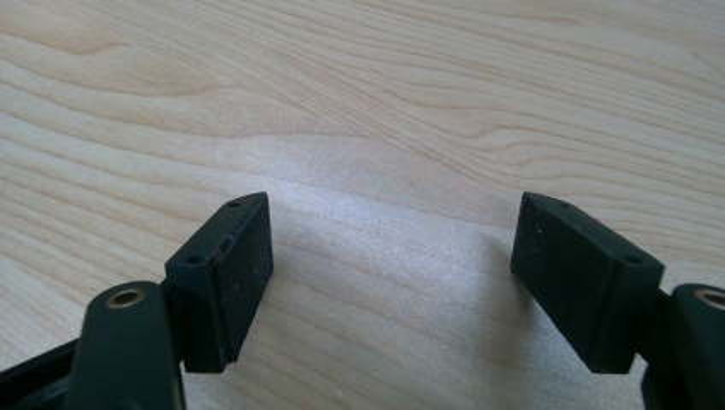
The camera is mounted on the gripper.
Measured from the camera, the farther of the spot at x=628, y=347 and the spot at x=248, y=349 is the spot at x=248, y=349.
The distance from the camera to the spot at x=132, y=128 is 5 inches.
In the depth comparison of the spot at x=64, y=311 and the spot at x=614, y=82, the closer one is the spot at x=64, y=311.
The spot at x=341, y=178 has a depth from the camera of 5 inches.
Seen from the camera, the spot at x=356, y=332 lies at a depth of 4 inches.
